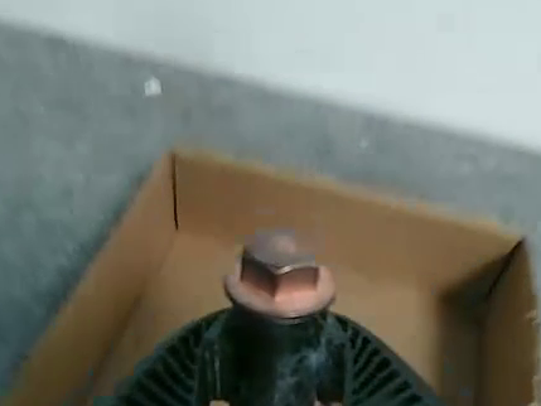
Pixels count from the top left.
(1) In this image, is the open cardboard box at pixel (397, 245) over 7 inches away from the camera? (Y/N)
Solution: Y
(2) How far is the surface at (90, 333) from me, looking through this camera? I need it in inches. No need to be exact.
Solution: 8 inches
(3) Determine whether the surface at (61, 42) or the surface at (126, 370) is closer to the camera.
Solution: the surface at (126, 370)
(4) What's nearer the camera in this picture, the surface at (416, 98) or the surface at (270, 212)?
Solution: the surface at (270, 212)
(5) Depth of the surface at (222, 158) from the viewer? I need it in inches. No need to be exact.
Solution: 10 inches
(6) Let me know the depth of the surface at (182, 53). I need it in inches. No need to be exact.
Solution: 15 inches
